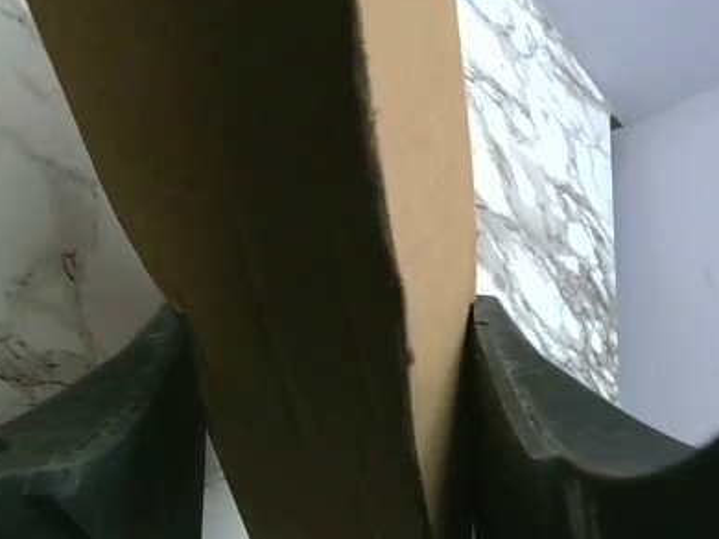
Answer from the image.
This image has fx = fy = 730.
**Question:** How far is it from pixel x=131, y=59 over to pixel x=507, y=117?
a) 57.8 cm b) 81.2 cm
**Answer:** a) 57.8 cm

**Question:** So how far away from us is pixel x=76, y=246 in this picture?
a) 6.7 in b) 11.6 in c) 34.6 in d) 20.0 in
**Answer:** b) 11.6 in

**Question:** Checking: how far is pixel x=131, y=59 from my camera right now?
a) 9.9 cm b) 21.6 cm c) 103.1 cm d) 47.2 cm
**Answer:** a) 9.9 cm

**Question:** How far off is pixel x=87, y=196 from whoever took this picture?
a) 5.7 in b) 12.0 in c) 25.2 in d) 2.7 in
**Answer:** b) 12.0 in

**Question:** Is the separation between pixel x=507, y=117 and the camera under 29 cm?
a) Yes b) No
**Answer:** b) No

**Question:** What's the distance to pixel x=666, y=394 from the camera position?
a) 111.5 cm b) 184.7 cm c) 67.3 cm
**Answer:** c) 67.3 cm

